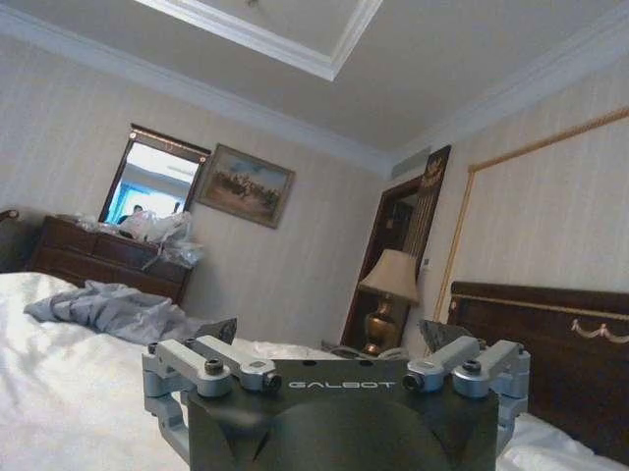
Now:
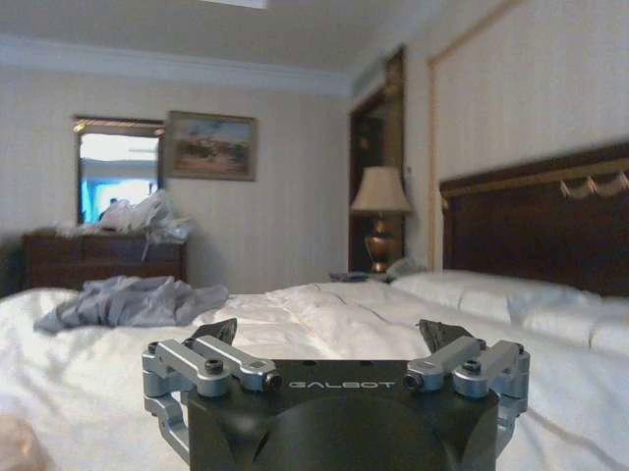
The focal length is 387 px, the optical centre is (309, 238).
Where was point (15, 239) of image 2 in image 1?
[37, 218]
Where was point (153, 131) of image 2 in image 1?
[198, 158]
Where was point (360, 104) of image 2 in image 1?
[395, 187]
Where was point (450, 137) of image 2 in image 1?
[473, 243]
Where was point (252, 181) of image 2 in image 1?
[273, 228]
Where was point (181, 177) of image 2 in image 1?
[208, 205]
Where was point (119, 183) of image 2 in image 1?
[150, 193]
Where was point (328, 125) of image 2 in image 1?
[360, 197]
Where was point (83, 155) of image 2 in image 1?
[128, 160]
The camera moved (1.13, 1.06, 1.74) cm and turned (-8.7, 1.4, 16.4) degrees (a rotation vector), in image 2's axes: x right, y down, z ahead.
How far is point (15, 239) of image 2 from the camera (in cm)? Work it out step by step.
In image 1: (37, 218)
Lens distortion: small
Without the rotation = (37, 218) rotated by (8.7, -1.4, -16.4) degrees = (19, 240)
Shift in x = 19 − 15 = 4 px, too small to triangulate
Depth ≈ 271.9 cm
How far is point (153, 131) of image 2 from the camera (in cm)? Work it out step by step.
In image 1: (198, 158)
Lens distortion: small
Without the rotation = (198, 158) rotated by (8.7, -1.4, -16.4) degrees = (156, 133)
Shift in x = 156 − 153 = 3 px, too small to triangulate
Depth ≈ 332.7 cm
